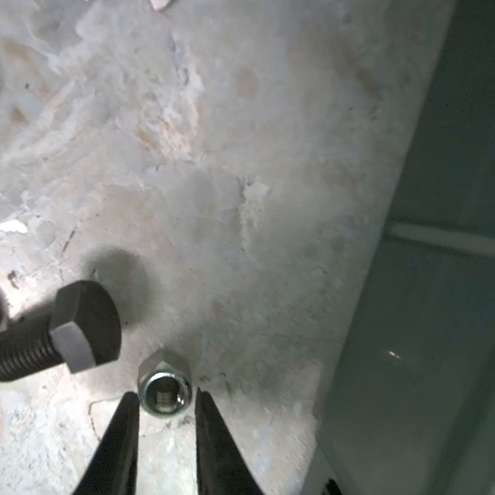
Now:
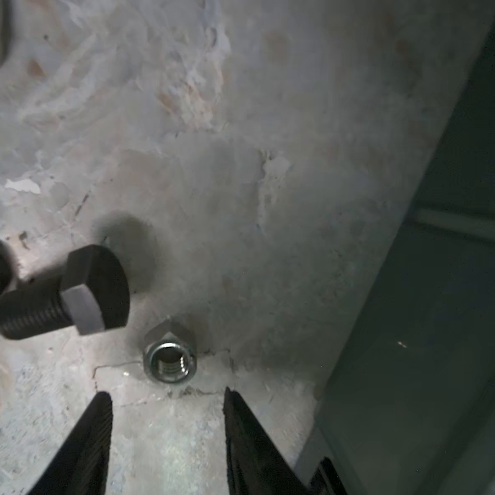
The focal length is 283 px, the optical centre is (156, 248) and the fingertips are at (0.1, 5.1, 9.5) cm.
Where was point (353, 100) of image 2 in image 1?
[322, 125]
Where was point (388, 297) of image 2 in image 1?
[375, 310]
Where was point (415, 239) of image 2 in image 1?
[394, 252]
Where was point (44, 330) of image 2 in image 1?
[36, 370]
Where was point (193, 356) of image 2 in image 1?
[188, 384]
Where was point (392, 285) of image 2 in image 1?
[378, 299]
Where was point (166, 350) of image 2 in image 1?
[161, 380]
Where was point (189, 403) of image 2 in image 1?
[188, 433]
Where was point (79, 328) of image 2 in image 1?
[70, 366]
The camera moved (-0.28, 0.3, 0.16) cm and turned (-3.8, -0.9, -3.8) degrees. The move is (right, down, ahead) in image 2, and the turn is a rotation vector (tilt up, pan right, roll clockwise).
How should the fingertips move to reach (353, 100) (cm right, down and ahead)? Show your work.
In image 1: (322, 125)
Lens distortion: small
With the camera's turn undone = (322, 125) rotated by (3.8, 0.9, 3.8) degrees = (342, 113)
Parallax in y = 113 - 100 = 13 px
Pixels from centre = 113 - 248 = -135 px
Depth = (focal length * move down - pixels from centre * move ahead) / parallax = (283 * 0.3 - (-135) * 0.16) / 13 = (84.9 - (-21.6)) / 13 = 106.5 / 13 = 8.2 cm
Right of the camera ~ 5.7 cm
Down from the camera ~ -4.0 cm
Offset = (right, down, depth) - fingertips = (5.7, -4.0, 8.2) - (0.1, 5.1, 9.5) = (5.6, -9.1, -1.3) cm
Would the fingertips close on that exact spot? no
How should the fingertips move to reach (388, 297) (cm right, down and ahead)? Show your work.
In image 1: (375, 310)
Lens distortion: small
With the camera's turn undone = (375, 310) rotated by (3.8, 0.9, 3.8) degrees = (375, 306)
Parallax in x = 375 - 388 = -13 px
Pixels from centre = 375 - 156 = 219 px
Depth = (focal length * move right - pixels from centre * move ahead) / parallax = (283 * (-0.28) - 219 * 0.16) / (-13) = (-79.24 - 35.04) / (-13) = -114.28 / (-13) = 8.8 cm
Right of the camera = (x - centre x) * depth / focal length = (388 - 156) * 8.8 / 283 = 7.2 cm
Down from the camera = (y - centre y) * depth / focal length = (297 - 248) * 8.8 / 283 = 1.5 cm
Offset = (right, down, depth) - fingertips = (7.2, 1.5, 8.8) - (0.1, 5.1, 9.5) = (7.1, -3.6, -0.7) cm
Would the fingertips close on that exact spot? no
